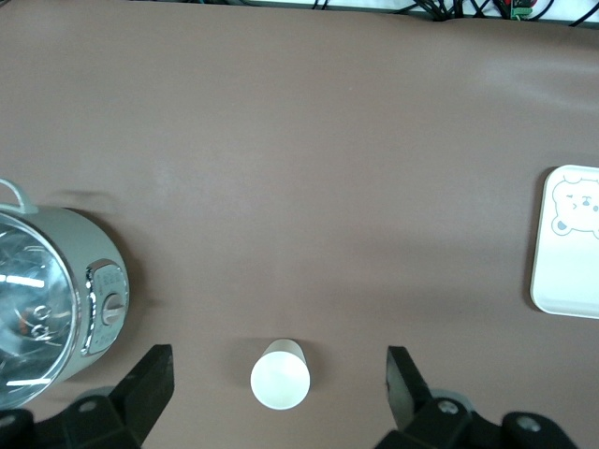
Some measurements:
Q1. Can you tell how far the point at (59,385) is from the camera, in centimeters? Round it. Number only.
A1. 55

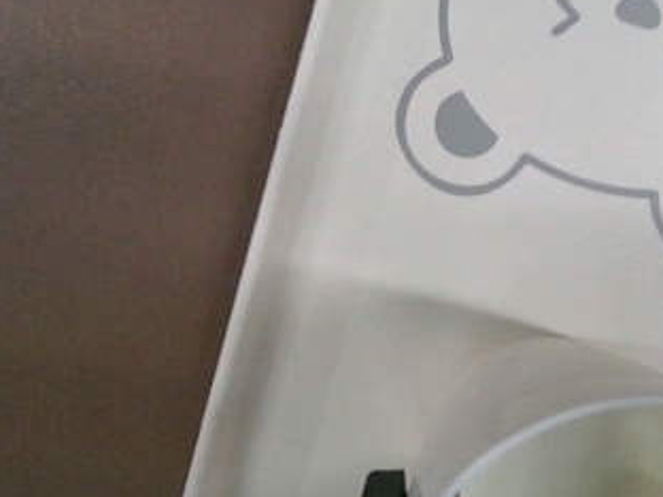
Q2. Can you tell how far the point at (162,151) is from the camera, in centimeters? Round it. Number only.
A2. 20

